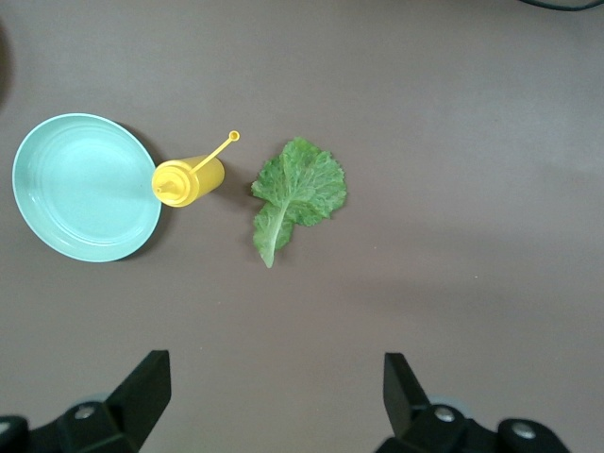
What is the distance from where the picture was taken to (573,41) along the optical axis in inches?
18.07

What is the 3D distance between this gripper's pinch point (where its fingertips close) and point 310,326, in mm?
400

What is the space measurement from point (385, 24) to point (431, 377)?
1.687ft

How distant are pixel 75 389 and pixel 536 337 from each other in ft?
2.401

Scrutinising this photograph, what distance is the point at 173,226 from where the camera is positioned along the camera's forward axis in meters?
0.520

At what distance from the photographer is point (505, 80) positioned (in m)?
0.470

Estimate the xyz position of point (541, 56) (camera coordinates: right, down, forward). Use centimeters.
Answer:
(30.3, -22.0, 46.3)

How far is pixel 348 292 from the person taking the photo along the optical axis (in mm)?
539

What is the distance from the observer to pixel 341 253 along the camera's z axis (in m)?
0.526

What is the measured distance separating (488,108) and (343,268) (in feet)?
0.952

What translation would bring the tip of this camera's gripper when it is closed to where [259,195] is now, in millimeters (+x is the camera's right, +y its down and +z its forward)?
(-50, -103, 329)

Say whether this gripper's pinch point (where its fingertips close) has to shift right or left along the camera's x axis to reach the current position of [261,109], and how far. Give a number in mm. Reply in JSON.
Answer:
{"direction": "left", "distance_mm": 45}

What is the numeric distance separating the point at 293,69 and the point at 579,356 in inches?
23.83

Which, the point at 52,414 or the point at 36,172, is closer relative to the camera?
the point at 36,172

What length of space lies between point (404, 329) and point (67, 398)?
552 millimetres

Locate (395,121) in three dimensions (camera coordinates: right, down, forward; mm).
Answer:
(121, -142, 483)

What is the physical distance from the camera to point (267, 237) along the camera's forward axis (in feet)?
1.612

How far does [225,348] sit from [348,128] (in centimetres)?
37.5

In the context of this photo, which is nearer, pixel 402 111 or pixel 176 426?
pixel 402 111

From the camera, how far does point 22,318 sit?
55.6cm

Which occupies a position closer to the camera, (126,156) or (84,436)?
(84,436)

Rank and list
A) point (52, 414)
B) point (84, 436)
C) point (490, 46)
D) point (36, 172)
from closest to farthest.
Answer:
1. point (84, 436)
2. point (490, 46)
3. point (36, 172)
4. point (52, 414)

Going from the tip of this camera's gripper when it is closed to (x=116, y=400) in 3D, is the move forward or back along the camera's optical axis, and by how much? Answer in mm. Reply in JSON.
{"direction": "back", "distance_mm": 51}

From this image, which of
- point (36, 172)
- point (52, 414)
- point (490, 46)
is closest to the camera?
point (490, 46)

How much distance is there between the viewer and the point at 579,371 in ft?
1.860

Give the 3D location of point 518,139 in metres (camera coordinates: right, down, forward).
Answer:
(0.288, -0.119, 0.486)

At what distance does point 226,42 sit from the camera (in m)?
0.463
